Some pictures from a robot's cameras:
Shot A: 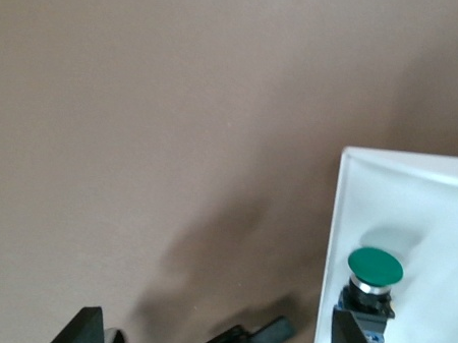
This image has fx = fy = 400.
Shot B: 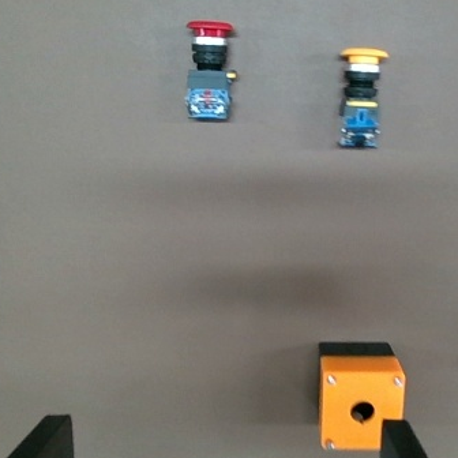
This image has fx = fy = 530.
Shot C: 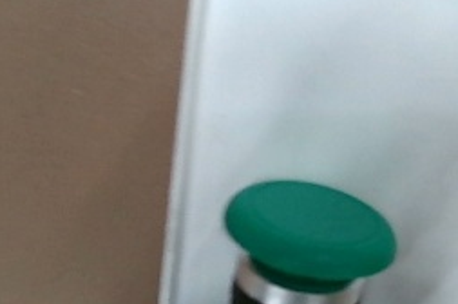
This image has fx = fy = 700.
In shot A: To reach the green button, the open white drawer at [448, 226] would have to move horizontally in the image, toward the left.
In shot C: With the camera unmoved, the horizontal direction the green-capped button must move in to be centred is left.
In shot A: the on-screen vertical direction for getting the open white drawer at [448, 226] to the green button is down
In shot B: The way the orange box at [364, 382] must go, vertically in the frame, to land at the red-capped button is up.
